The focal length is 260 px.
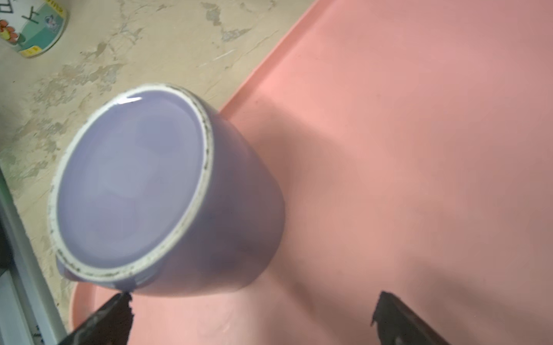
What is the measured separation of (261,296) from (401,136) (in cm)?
12.1

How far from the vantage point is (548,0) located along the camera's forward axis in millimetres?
169

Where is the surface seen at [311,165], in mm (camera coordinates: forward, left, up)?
(169, -22, 4)

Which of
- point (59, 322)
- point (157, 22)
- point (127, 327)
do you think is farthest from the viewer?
point (157, 22)

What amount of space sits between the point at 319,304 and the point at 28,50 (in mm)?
420

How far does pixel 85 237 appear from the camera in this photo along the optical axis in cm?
8.8

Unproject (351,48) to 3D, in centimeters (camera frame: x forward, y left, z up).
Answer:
(19.1, -5.3, 8.4)

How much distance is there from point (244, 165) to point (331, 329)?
9.4cm

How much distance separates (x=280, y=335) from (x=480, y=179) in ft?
0.43

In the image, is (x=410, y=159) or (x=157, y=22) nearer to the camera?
(x=410, y=159)

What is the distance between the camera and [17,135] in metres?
0.26

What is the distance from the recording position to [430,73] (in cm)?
17.1

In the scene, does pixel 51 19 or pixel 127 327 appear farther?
pixel 51 19

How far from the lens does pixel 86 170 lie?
0.321 feet

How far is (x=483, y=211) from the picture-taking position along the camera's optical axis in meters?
0.14

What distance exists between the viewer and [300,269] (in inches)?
5.95

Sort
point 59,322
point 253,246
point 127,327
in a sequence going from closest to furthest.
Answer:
1. point 127,327
2. point 253,246
3. point 59,322

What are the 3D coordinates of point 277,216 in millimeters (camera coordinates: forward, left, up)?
(150, 0, -24)

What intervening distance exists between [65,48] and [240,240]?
345 mm

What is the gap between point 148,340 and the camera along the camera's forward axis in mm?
157

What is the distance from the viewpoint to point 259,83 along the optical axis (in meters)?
0.20

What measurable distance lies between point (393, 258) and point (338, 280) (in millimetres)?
31

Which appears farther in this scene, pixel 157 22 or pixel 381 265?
pixel 157 22
